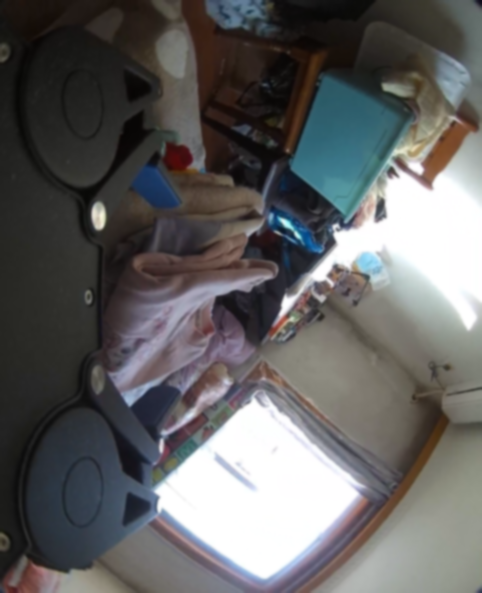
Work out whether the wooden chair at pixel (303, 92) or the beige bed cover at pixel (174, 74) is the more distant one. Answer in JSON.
{"answer": "wooden chair"}
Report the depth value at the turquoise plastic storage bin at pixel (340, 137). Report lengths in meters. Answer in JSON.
{"answer_m": 0.676}
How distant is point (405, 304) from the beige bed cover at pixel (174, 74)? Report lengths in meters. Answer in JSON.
{"answer_m": 1.744}
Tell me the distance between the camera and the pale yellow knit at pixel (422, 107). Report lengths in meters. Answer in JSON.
{"answer_m": 0.431}
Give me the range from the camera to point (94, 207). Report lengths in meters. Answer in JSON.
{"answer_m": 0.056}
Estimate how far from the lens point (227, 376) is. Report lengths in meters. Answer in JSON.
{"answer_m": 1.587}
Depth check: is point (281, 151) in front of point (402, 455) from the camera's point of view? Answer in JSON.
{"answer": true}
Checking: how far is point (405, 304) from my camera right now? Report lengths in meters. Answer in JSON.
{"answer_m": 1.557}
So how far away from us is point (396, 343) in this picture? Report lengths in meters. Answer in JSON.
{"answer_m": 1.883}
